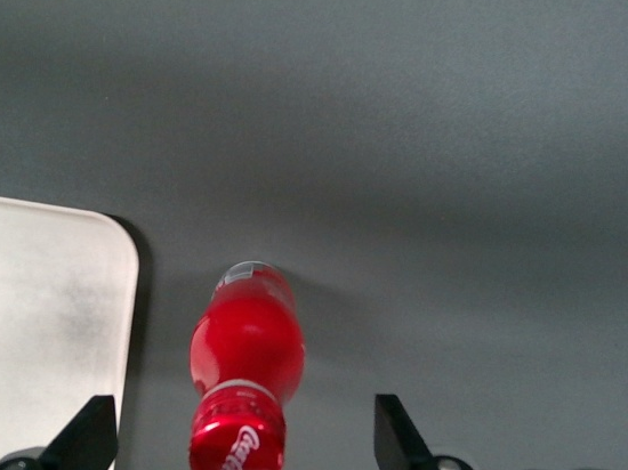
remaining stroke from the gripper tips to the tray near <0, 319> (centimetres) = 13.6
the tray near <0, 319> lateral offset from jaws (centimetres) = left 17.0
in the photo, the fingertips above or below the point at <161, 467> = above
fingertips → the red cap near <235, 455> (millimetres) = 29
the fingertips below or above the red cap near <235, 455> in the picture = above
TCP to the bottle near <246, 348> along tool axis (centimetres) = 2.0
